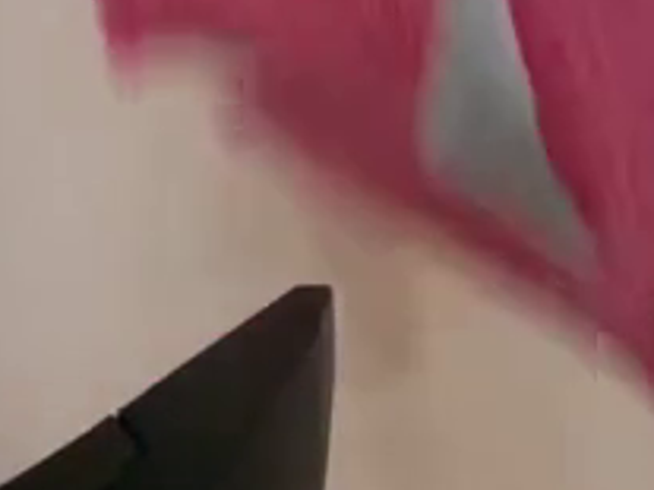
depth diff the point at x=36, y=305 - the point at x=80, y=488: 18.4 centimetres
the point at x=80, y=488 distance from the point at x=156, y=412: 1.1 centimetres
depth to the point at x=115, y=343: 25.0 centimetres
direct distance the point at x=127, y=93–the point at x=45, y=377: 8.4 centimetres
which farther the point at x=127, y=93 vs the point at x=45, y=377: The point at x=127, y=93
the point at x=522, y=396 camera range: 26.4 centimetres
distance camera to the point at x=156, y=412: 7.7 centimetres
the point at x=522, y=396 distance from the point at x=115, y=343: 10.2 centimetres
